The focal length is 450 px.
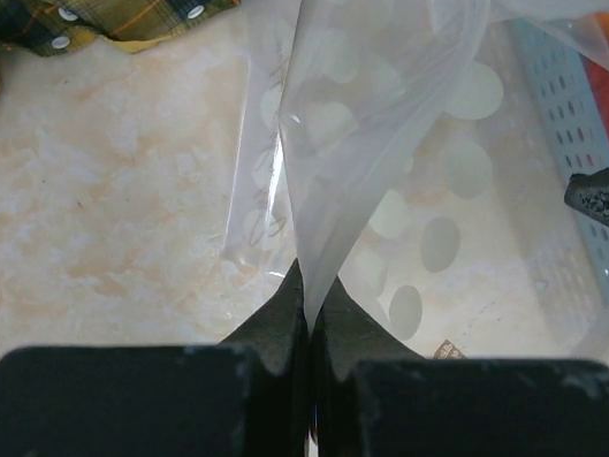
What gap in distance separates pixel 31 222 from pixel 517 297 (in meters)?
0.360

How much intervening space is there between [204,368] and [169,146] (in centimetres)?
31.1

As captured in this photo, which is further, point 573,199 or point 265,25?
point 265,25

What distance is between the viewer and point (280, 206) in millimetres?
317

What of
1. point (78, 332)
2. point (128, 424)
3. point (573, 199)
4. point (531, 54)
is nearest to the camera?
point (128, 424)

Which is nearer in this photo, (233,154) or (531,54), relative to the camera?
(531,54)

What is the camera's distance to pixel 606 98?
0.751 feet

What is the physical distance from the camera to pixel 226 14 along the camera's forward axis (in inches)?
12.08

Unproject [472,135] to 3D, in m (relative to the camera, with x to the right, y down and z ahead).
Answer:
(0.111, -0.062, 0.294)

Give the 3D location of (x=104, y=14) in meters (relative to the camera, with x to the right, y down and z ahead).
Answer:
(-0.136, -0.145, 0.299)

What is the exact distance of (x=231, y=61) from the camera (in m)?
0.310

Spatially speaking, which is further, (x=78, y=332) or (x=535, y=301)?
(x=78, y=332)

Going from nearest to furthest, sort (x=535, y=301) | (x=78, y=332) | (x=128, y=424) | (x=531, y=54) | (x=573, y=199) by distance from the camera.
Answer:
(x=128, y=424), (x=573, y=199), (x=531, y=54), (x=535, y=301), (x=78, y=332)

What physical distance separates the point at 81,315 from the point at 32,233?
7.4 centimetres

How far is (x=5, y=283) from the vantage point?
35.7 centimetres

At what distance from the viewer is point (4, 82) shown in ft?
1.107

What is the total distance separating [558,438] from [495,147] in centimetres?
29.0

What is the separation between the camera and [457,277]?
30.5cm

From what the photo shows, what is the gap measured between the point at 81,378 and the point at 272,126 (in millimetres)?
289

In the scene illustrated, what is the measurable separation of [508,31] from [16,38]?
340mm

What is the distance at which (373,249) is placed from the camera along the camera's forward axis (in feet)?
1.018

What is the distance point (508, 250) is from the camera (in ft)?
0.977

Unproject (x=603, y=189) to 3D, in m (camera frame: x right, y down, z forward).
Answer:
(0.085, -0.011, 0.125)
